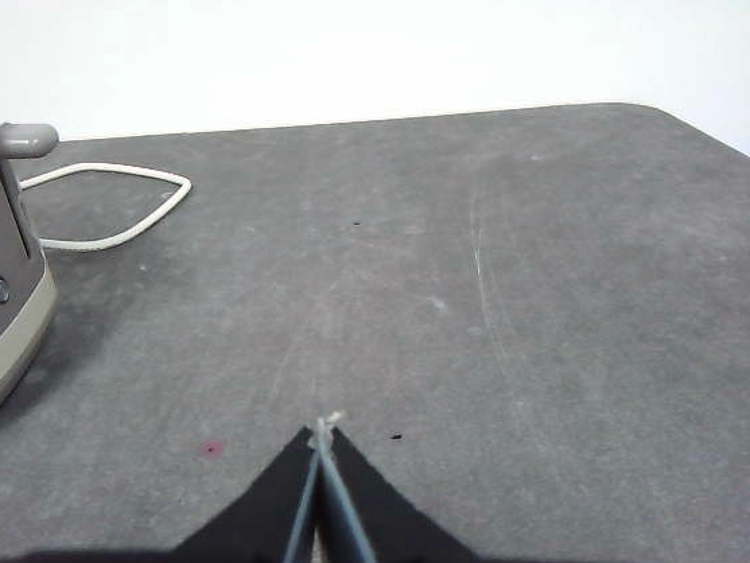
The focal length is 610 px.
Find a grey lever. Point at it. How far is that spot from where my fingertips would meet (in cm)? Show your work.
Where the fingertips would meet: at (329, 438), depth: about 13.4 cm
Grey lever: at (12, 140), depth: about 29.4 cm
Forward = object depth - fingertip depth = 29.4 - 13.4 = 16.0 cm
Right of the fingertips: about -15.2 cm
Down from the fingertips: about -11.3 cm
Straight-line distance = sqrt(forward^2 + right^2 + down^2) = sqrt(16.0^2 + (-15.2)^2 + (-11.3)^2) = 24.8 cm
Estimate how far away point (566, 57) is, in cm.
69.8
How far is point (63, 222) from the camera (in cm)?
52.3
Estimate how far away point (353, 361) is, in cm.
34.5
